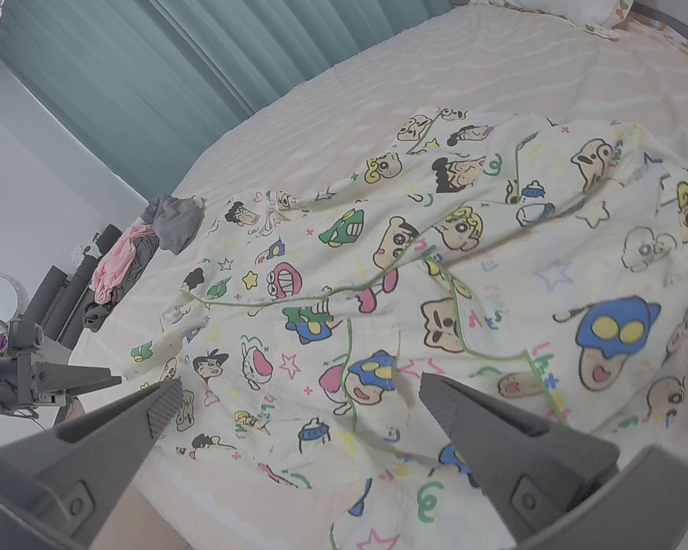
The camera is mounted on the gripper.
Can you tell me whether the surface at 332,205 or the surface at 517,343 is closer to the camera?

the surface at 517,343

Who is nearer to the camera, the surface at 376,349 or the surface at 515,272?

the surface at 515,272

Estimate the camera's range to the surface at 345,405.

about 16.8 centimeters

